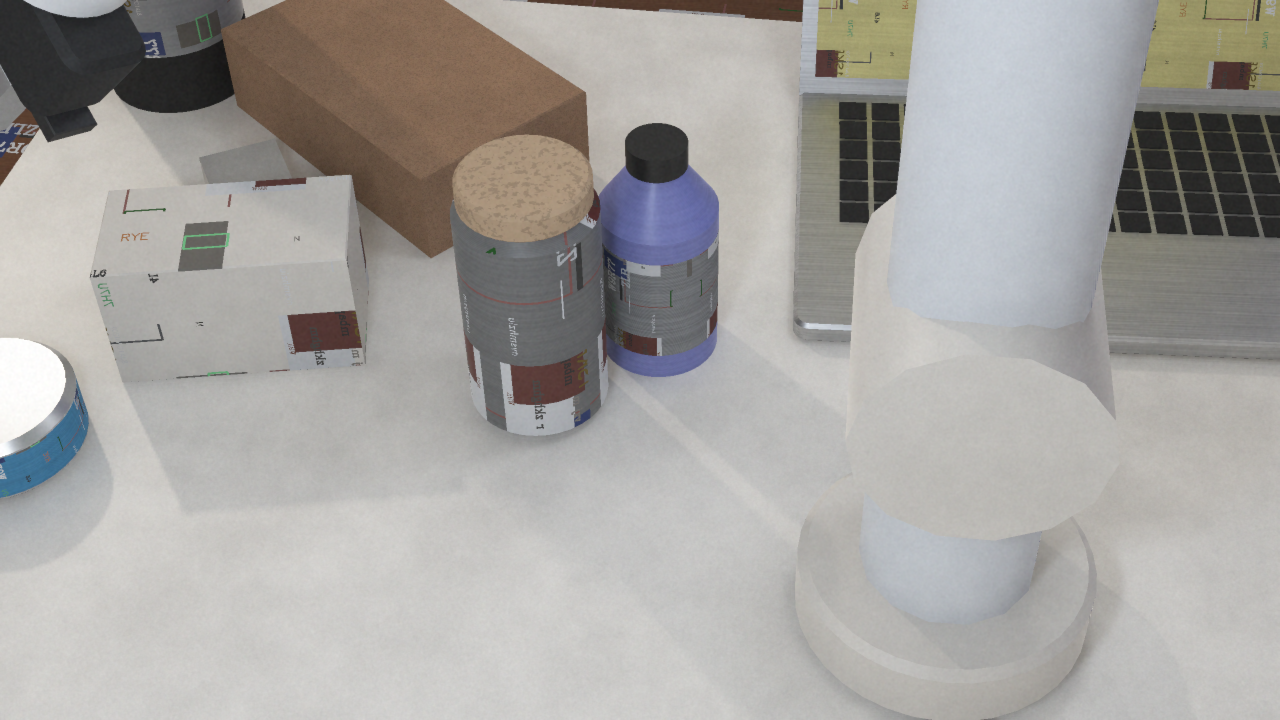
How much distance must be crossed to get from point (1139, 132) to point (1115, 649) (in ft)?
1.201

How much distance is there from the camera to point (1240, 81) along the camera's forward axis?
1025 millimetres

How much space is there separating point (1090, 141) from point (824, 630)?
0.871 ft

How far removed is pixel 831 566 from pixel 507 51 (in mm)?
399

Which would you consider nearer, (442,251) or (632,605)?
(632,605)

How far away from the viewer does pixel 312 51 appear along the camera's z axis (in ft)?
3.314

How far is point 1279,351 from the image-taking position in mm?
885

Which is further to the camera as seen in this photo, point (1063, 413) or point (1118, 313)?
point (1118, 313)

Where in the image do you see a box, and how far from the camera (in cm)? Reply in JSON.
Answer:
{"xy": [232, 278], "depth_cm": 85.3}

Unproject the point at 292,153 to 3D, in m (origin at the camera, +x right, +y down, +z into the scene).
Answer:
(-0.205, -0.122, 1.033)

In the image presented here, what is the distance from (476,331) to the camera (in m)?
0.822

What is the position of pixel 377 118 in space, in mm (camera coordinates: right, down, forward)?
(-144, -133, 962)

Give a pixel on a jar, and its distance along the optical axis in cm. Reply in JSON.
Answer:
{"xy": [531, 283], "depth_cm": 78.6}

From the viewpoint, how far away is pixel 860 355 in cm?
65.2

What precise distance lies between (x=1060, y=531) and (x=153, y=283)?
44.4 centimetres

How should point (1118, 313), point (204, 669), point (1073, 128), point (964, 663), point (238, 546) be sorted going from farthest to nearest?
point (1118, 313) → point (238, 546) → point (204, 669) → point (964, 663) → point (1073, 128)

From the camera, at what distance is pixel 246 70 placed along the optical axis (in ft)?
3.379

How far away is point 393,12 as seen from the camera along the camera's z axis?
3.406 ft

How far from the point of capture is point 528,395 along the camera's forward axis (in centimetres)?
83.6
